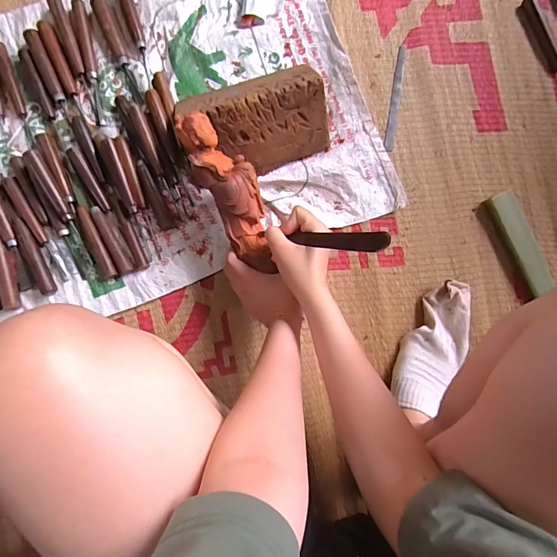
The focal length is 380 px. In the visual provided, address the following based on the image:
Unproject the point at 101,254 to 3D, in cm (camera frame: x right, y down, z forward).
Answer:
(-25.9, -3.6, 55.9)

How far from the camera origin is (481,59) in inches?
23.16

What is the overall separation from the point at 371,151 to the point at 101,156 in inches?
15.70

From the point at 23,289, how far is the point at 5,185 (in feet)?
0.50

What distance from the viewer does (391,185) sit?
57.1cm

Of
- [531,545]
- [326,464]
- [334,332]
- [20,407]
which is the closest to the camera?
[20,407]

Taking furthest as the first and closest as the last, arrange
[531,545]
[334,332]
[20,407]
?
[334,332]
[531,545]
[20,407]

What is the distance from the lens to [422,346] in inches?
22.10

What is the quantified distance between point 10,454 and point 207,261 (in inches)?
14.81

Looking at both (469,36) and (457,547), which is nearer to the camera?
(457,547)

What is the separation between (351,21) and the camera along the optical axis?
22.90 inches

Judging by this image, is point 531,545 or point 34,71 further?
point 34,71

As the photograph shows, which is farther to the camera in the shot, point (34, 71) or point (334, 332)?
point (34, 71)

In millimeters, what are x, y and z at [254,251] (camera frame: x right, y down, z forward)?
(-31, -36, 503)

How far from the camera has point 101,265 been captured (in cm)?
55.9

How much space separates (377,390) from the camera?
362mm

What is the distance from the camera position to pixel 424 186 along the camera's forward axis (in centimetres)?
58.3

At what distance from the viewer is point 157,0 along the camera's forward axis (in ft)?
1.90

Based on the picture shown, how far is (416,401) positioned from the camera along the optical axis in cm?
53.4

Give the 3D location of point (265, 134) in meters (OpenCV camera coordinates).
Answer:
(-0.019, -0.203, 0.538)

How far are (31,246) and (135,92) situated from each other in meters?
0.28

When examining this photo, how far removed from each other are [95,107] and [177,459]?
0.53 metres

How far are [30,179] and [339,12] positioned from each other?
1.715 ft
